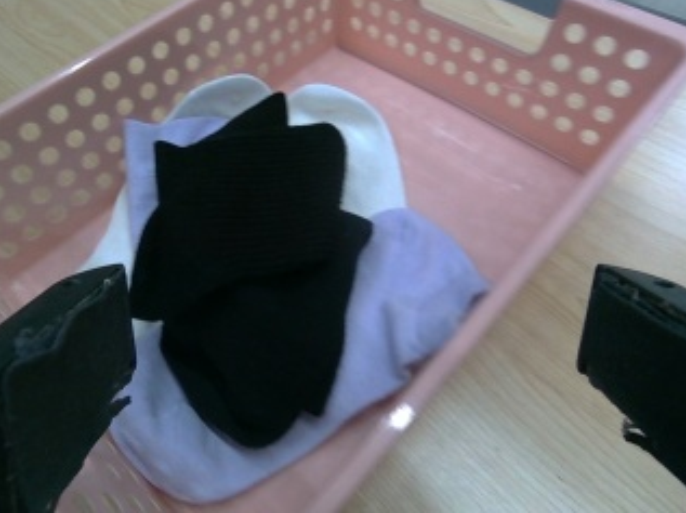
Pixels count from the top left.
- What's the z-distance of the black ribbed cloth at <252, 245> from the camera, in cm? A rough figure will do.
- 20 cm
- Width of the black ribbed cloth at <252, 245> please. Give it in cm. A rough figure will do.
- 9 cm
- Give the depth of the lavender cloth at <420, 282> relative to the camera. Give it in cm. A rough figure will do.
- 22 cm
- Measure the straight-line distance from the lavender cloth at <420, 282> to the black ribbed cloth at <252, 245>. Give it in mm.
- 82 mm
